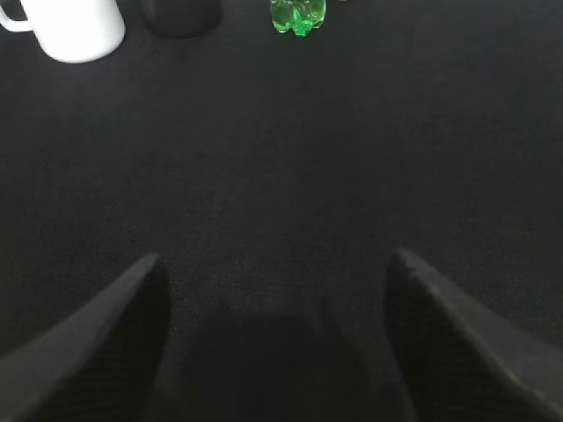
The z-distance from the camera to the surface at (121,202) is 277mm.
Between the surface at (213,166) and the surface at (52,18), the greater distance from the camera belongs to the surface at (52,18).
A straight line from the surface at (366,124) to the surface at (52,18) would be 258mm long.
